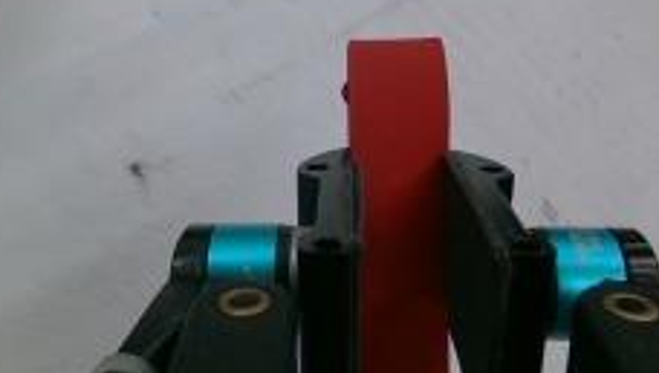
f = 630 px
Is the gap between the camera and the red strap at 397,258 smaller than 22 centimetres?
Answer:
Yes.
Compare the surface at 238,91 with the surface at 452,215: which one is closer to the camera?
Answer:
The surface at 452,215.
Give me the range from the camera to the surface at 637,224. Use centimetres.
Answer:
24.4 centimetres.
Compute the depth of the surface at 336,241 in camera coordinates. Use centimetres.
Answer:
7.8 centimetres.
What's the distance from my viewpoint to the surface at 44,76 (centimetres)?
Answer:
18.7 centimetres.
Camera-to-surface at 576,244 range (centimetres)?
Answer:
8.2 centimetres.
